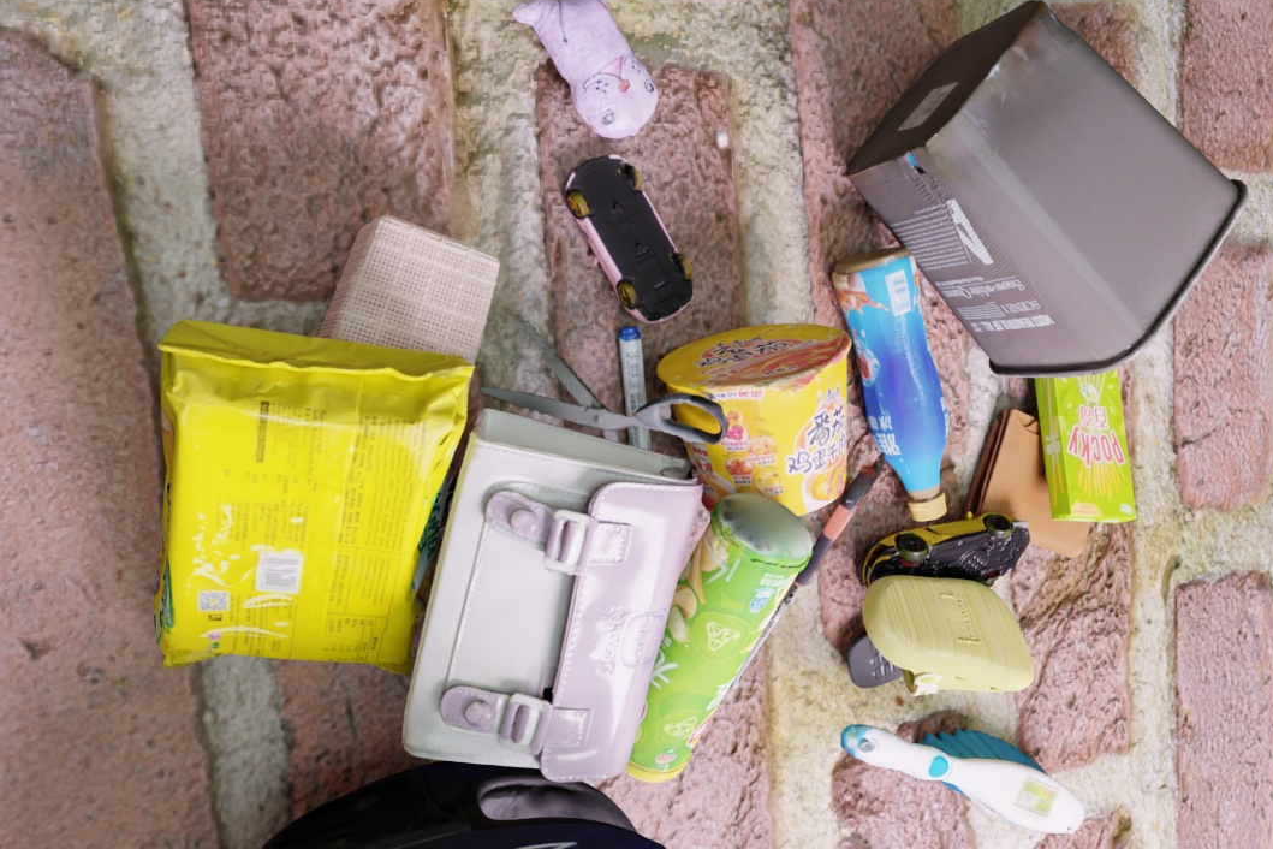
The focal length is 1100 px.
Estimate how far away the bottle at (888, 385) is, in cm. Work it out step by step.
Edges: (868, 253), (935, 520)
Real size across the view ≈ 21.9 cm
Apparent size = √((935 − 868)² + (520 − 253)²) = 275 px
Depth = focal length × real size ÷ apparent size = 1100 × 21.9 ÷ 275 = 87.6 cm
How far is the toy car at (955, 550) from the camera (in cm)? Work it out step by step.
Edges: (868, 548), (1025, 548)
Real size across the view ≈ 13.1 cm
Apparent size = 1025 − 868 = 157 px
Depth = focal length × real size ÷ apparent size = 1100 × 13.1 ÷ 157 = 91.8 cm
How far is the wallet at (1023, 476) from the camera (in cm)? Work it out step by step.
Edges: (973, 481), (1091, 526)
Real size across the view ≈ 11.2 cm
Apparent size = √((1091 − 973)² + (526 − 481)²) = 126 px
Depth = focal length × real size ÷ apparent size = 1100 × 11.2 ÷ 126 = 97.8 cm
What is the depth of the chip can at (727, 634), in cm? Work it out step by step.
Edges: (776, 502), (637, 780)
Real size across the view ≈ 21.4 cm
Apparent size = √((776 − 637)² + (780 − 502)²) = 311 px
Depth = focal length × real size ÷ apparent size = 1100 × 21.4 ÷ 311 = 75.7 cm
